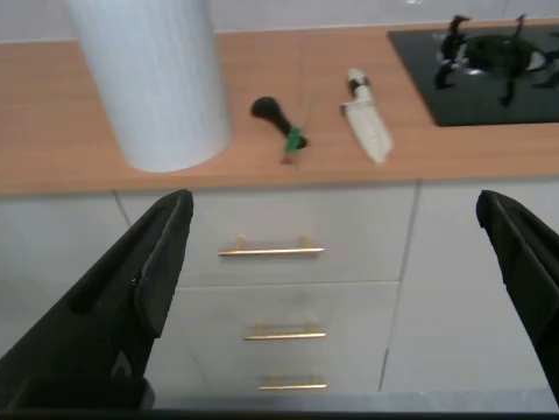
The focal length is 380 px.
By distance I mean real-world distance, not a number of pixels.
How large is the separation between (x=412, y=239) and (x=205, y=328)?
406 mm

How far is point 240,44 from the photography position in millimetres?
797

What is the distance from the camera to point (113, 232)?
0.543 meters

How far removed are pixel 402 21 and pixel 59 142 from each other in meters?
0.722

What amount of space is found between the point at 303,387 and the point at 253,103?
60.4 cm

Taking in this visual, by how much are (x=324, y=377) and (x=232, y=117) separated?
585mm

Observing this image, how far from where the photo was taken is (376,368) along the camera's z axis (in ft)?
2.568

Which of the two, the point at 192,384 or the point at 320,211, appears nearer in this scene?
the point at 320,211

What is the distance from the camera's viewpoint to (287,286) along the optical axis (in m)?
0.605

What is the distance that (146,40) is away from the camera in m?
0.368

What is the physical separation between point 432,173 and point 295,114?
0.210m

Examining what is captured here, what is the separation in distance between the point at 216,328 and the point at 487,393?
687mm

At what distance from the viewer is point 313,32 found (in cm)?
82.9

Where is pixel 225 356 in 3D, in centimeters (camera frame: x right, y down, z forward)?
(-10.7, 29.3, 76.8)

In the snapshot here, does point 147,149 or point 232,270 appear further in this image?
point 232,270

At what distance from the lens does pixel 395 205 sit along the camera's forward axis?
47.5 cm

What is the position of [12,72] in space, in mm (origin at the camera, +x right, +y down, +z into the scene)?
(-528, -272, 785)

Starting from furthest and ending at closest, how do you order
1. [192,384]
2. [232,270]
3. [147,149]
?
[192,384] > [232,270] > [147,149]

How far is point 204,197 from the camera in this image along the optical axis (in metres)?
0.488

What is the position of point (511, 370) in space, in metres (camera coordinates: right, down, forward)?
(0.502, 0.347, 0.776)

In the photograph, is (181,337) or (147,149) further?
(181,337)

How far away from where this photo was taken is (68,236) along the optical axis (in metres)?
0.553

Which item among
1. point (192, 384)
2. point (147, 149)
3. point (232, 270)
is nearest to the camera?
point (147, 149)
